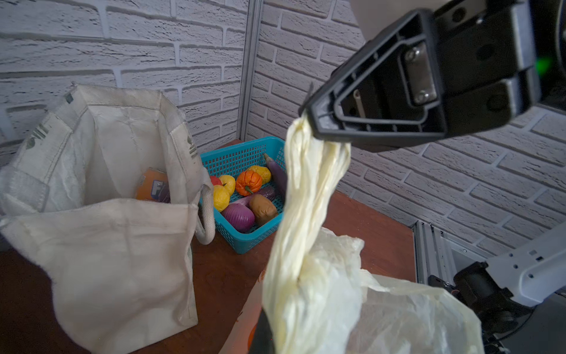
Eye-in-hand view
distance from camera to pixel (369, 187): 71.9 centimetres
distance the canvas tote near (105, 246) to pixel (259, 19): 72.8 centimetres
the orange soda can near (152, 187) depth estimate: 38.2 centimetres
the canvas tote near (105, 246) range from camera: 18.3 centimetres
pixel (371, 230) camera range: 59.5 centimetres
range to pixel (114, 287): 20.1 centimetres
